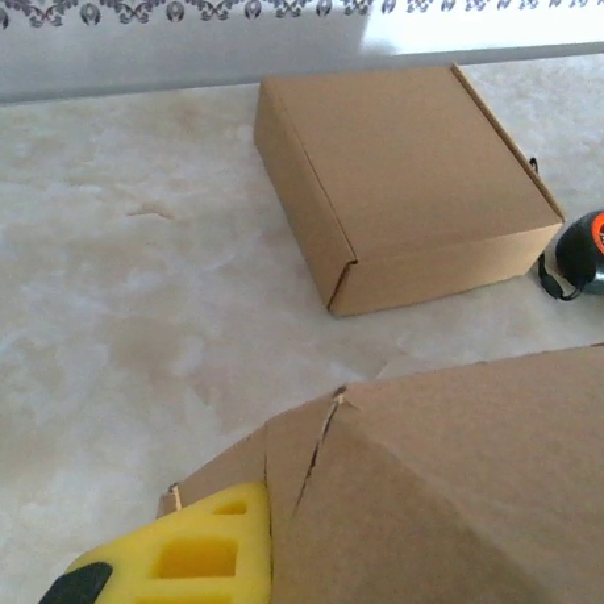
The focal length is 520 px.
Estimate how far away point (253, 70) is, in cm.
43.5
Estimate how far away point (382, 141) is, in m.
0.33
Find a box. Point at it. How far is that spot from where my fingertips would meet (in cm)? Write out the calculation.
Where the fingertips would meet: at (277, 509), depth: about 9.4 cm
Box: at (415, 203), depth: about 30.2 cm
Ahead = object depth - fingertip depth = 30.2 - 9.4 = 20.8 cm
Right of the fingertips: about 8.2 cm
Down from the fingertips: about -10.2 cm
Total distance = sqrt(ahead^2 + right^2 + down^2) = sqrt(20.8^2 + 8.2^2 + (-10.2)^2) = 24.6 cm
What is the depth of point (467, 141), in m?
0.34
